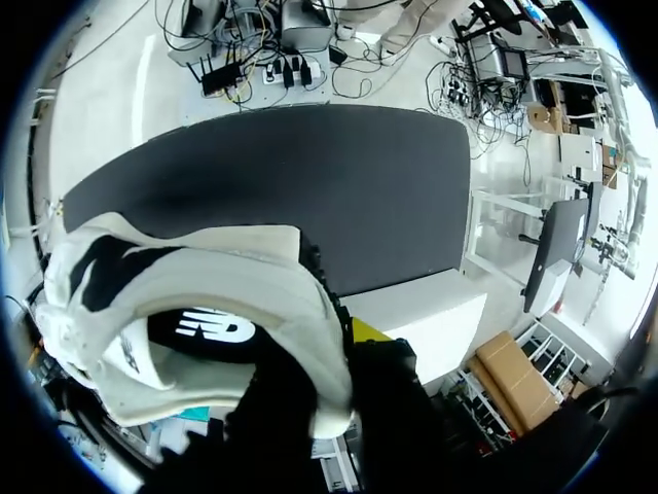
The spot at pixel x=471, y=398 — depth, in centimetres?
Approximately 202.3 centimetres
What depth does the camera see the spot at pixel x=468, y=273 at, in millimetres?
Approximately 1669 millimetres
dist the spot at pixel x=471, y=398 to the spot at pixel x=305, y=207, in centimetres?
Approximately 349.8 centimetres
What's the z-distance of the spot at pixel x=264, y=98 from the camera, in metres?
Approximately 0.815 metres
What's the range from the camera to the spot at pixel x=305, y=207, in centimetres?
Approximately 40.2 centimetres
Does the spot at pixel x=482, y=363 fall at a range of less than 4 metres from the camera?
Yep
